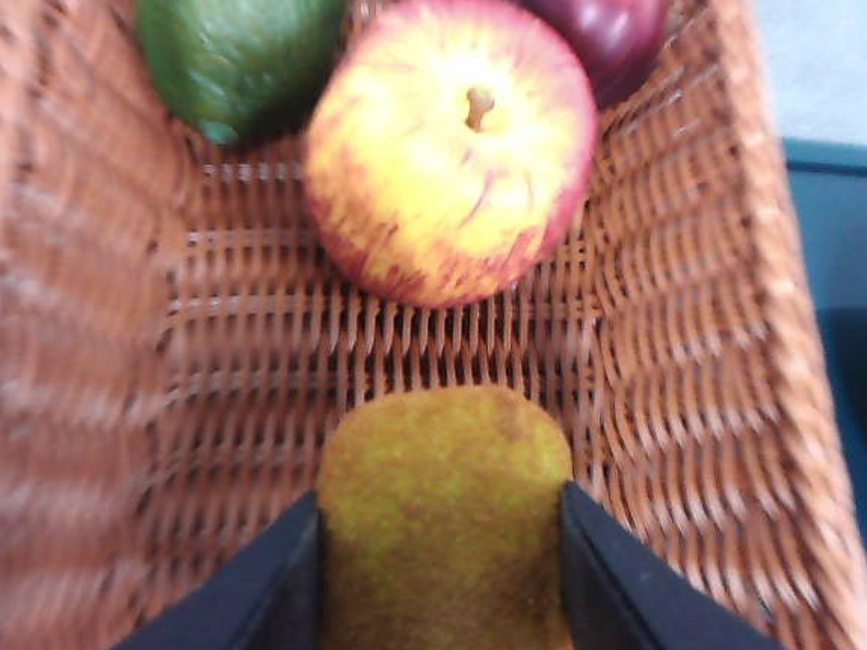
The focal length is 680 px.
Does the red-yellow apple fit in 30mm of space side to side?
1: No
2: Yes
1
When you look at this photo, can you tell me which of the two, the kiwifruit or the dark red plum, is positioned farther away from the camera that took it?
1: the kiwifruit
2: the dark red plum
2
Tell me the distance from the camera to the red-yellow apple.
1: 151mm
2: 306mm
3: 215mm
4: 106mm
1
